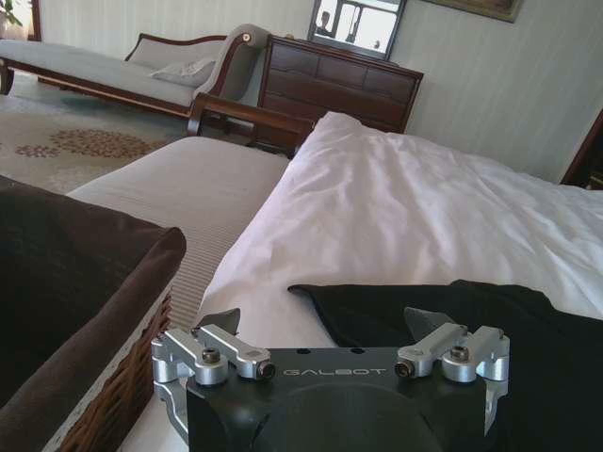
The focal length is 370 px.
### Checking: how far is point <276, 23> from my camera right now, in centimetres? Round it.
~303 centimetres

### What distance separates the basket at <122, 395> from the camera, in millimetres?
~275 millimetres

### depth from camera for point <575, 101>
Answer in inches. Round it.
~120 inches

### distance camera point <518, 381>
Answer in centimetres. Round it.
~30 centimetres

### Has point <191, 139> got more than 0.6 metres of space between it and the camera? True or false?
true

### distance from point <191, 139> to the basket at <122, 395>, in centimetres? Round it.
~119 centimetres

